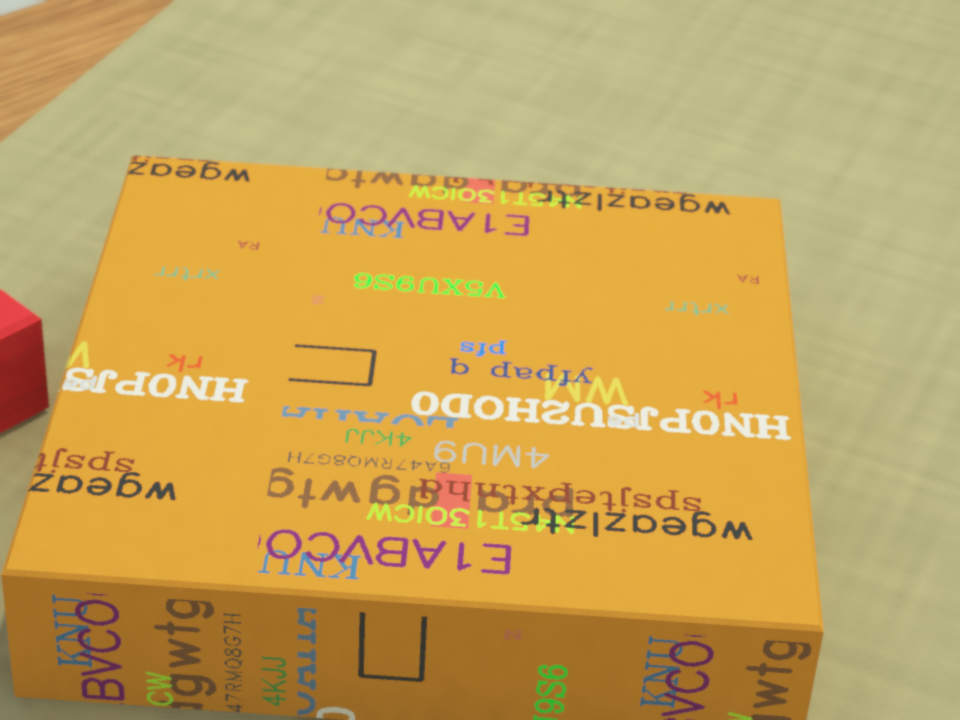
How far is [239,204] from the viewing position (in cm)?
49.2

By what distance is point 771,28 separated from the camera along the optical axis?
0.630 metres

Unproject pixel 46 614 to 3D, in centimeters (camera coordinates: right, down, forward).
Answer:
(-7.7, 4.5, 40.5)

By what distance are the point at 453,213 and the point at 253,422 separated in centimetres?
8.2

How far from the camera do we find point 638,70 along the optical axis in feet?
1.997

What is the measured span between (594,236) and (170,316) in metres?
0.094

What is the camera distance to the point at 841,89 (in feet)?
1.988

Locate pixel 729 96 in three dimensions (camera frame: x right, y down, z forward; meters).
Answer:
(0.066, -0.070, 0.600)

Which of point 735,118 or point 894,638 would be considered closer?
point 894,638

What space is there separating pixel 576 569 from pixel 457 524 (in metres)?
0.024

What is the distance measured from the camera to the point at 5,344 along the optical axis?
46.5cm

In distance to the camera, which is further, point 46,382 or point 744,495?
point 46,382

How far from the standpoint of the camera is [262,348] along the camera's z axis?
0.453 meters

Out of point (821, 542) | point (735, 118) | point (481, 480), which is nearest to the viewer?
point (481, 480)

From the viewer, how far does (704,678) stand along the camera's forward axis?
0.407 metres

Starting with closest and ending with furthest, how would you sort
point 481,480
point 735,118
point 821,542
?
point 481,480 < point 821,542 < point 735,118

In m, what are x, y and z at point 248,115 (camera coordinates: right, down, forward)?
(-0.059, -0.062, 0.581)

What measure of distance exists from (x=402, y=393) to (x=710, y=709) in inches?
3.40

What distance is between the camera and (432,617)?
40.1cm

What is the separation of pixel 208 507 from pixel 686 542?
0.087m

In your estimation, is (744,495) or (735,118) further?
(735,118)

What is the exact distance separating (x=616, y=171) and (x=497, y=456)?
157 millimetres

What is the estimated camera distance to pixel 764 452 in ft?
1.427
